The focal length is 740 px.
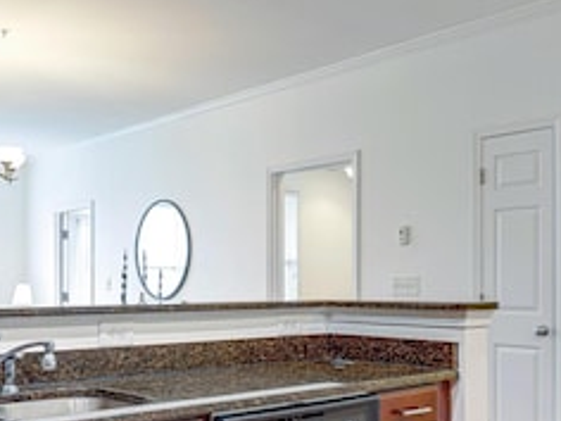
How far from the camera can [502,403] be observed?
4085 millimetres

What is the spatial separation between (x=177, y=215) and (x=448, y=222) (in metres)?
3.01

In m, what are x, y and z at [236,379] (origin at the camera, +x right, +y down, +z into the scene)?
(-0.14, 0.54, 2.31)

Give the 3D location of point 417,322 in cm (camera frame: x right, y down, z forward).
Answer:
(50, 41, 264)

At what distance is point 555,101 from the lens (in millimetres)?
4030

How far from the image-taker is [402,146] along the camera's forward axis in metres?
4.84

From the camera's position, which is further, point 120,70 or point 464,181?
point 120,70

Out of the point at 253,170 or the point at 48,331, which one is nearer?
the point at 48,331

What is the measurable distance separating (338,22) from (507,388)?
232 cm

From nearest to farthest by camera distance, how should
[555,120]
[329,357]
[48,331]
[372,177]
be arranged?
[48,331] < [329,357] < [555,120] < [372,177]

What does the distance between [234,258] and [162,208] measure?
1.17 metres

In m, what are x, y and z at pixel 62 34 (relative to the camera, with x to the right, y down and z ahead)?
(-1.30, -1.04, 4.70)

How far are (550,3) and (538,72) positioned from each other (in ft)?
1.15

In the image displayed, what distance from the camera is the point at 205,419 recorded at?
6.18ft

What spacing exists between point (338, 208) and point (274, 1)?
10.8 feet

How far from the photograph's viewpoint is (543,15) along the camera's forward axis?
4129mm

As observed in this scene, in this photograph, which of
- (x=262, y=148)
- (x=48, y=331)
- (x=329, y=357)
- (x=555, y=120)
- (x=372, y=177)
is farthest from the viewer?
(x=262, y=148)

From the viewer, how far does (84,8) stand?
14.0ft

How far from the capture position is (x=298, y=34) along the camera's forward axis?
4.70 m

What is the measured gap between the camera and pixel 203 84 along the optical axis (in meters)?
5.87

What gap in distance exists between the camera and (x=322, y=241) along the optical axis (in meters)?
7.02

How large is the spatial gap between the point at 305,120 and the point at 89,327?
3547 mm

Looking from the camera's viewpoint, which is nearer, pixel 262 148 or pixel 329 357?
pixel 329 357
